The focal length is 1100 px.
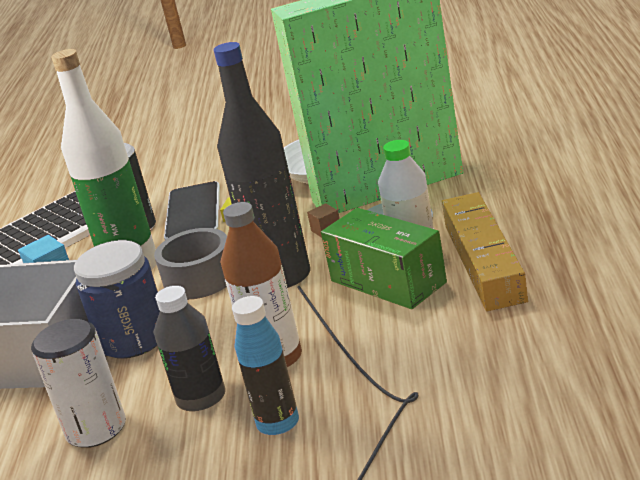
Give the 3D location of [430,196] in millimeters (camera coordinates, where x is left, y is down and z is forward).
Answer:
(-148, -58, 1473)

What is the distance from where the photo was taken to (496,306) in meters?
1.211

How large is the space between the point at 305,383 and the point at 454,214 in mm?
310

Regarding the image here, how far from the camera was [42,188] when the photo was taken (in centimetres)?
173.9

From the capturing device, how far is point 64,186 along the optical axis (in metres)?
1.730

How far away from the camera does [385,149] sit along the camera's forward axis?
1.284 meters

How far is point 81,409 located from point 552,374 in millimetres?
475

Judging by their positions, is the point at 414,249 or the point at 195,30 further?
the point at 195,30

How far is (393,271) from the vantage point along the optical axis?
4.047 ft

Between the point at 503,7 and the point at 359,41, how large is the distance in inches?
30.58

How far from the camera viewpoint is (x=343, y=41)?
1.376 m

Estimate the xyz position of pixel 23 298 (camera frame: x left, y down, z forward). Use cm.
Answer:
(36.6, 7.2, 135.4)

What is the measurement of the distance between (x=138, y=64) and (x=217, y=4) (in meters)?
0.342

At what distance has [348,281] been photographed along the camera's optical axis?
4.280ft

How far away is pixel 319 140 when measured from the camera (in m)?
1.424

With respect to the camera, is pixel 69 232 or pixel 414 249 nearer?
pixel 414 249

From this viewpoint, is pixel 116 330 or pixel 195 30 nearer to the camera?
pixel 116 330
